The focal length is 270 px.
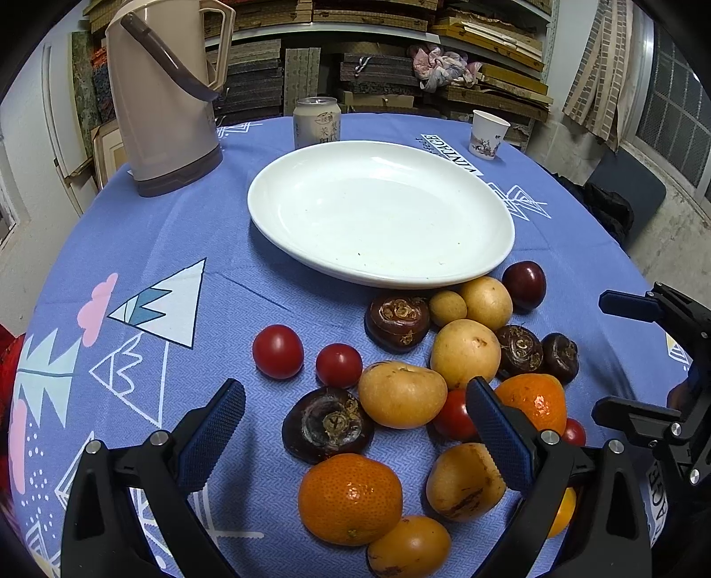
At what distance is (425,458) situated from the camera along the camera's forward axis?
5.29 inches

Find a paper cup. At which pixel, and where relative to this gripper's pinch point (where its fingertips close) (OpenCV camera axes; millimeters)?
(488,134), offset (233, -333, 246)

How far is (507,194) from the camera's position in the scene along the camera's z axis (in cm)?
33.2

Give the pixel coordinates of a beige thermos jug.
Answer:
(165,98)

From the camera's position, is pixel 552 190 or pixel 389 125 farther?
pixel 389 125

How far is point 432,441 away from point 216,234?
0.842ft

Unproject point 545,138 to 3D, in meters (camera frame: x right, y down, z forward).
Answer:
(1.176, -1.020, 1.162)

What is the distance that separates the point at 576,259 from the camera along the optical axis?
0.26 meters

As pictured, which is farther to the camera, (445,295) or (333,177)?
(333,177)

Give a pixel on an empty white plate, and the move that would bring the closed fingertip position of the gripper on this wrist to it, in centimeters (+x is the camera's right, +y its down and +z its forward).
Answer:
[382,214], offset (2.6, -12.2, 12.9)

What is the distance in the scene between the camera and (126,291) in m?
0.19

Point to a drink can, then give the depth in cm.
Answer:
[317, 122], 29.0 cm

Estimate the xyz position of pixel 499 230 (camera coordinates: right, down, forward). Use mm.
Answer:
(138, -69, 232)

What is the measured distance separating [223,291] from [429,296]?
0.16 m

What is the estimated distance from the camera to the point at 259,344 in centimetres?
14.7

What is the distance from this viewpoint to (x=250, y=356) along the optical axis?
168 millimetres

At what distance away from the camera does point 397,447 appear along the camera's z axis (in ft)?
0.46

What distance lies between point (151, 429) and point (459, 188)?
37.9 centimetres

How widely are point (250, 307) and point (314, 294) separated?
0.161 ft

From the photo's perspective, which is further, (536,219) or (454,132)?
(454,132)

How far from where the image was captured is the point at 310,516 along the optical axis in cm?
8.7
